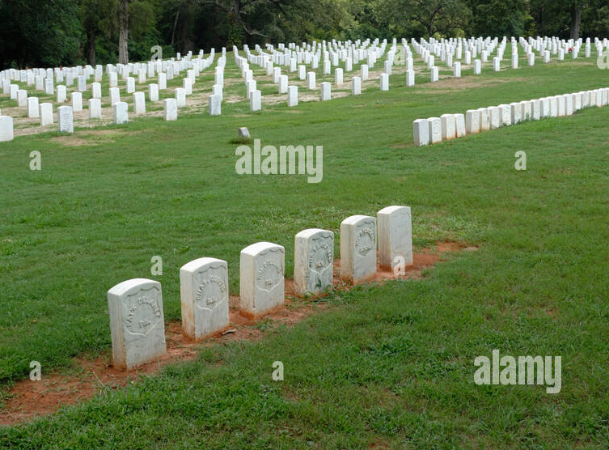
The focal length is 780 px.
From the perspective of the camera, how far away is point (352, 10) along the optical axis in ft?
220

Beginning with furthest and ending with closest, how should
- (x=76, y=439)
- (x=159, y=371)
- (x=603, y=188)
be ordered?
(x=603, y=188) > (x=159, y=371) > (x=76, y=439)

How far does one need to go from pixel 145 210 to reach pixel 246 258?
3975 millimetres

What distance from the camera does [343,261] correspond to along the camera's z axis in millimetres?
7265

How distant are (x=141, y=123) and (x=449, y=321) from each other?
49.6 ft

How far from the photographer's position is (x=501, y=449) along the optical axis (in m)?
4.35

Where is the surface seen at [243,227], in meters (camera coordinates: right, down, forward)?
(-0.71, 0.02, 8.92)

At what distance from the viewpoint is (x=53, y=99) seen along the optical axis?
26460mm

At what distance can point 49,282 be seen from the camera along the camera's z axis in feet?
23.0

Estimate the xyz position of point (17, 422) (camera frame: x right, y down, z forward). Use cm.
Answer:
(-175, 120, 474)

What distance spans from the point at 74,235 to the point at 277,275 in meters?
3.19

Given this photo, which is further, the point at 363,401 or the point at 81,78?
the point at 81,78

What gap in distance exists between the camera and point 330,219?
9.22 meters

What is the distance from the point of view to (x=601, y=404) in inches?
189

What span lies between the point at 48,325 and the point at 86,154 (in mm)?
9761

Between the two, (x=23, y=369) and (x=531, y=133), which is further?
(x=531, y=133)

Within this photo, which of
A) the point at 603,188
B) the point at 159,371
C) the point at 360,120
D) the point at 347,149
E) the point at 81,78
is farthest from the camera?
the point at 81,78

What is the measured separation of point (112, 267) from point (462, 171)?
6.18 m

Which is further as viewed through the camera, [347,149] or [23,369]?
[347,149]

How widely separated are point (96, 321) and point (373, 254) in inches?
104

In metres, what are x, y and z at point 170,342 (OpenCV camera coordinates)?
(-1.03, 0.90, 6.00)

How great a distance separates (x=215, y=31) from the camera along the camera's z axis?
58.4 meters

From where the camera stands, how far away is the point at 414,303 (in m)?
6.53
